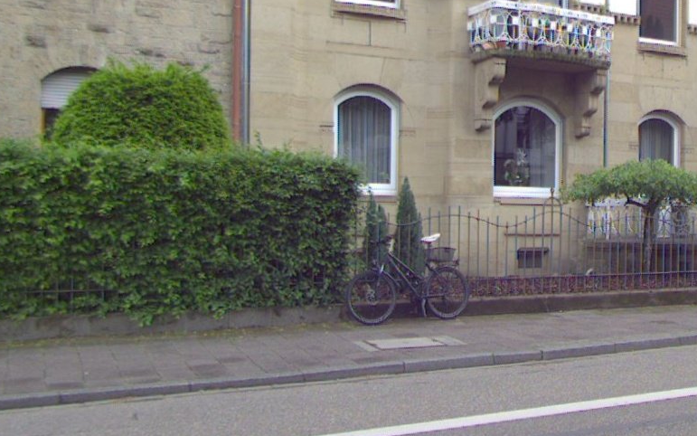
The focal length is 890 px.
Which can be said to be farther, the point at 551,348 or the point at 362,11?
the point at 362,11

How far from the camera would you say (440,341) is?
966cm

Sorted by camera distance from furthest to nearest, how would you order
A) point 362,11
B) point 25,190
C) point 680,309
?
point 362,11, point 680,309, point 25,190

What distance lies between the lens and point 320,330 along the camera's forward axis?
33.9 feet

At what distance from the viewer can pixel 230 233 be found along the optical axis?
11.0 m

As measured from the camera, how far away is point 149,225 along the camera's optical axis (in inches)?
419

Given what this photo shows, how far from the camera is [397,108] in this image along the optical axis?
715 inches

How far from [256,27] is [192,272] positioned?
23.6 ft

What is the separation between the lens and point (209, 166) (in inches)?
428

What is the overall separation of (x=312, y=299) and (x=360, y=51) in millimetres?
7844

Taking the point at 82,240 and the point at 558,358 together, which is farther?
the point at 82,240

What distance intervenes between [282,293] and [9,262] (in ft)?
9.47

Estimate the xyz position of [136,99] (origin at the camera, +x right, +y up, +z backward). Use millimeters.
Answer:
(-2512, 1402, -11653)

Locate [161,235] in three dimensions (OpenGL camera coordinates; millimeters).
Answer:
(-2051, -189, -10775)

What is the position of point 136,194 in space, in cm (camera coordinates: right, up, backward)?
(-227, 26, -1056)

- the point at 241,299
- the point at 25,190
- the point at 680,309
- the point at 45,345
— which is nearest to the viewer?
the point at 45,345

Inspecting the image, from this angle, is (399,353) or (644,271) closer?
(399,353)

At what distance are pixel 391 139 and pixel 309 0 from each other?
3.05 metres

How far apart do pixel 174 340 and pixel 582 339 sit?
4339mm

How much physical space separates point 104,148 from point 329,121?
25.3ft

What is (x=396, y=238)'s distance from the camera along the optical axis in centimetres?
1313

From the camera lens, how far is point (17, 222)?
10.3 m

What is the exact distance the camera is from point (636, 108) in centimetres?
2007
